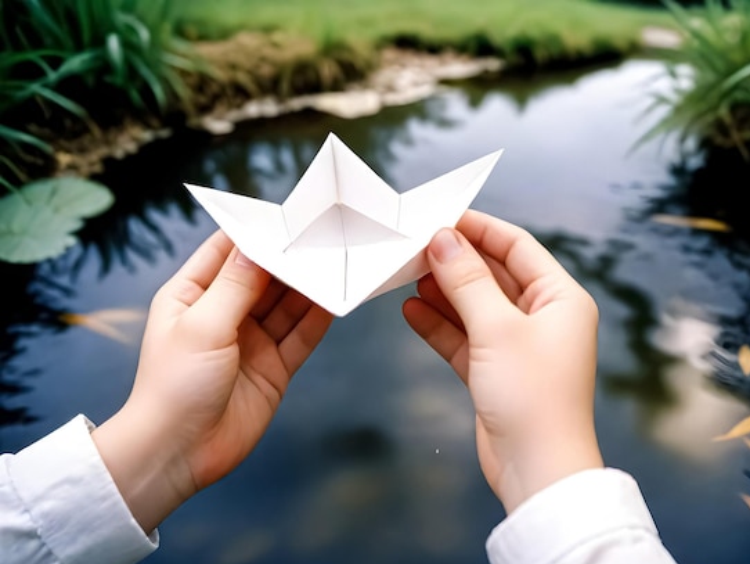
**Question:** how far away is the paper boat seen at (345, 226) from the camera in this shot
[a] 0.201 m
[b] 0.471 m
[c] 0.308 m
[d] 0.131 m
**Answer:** [b] 0.471 m

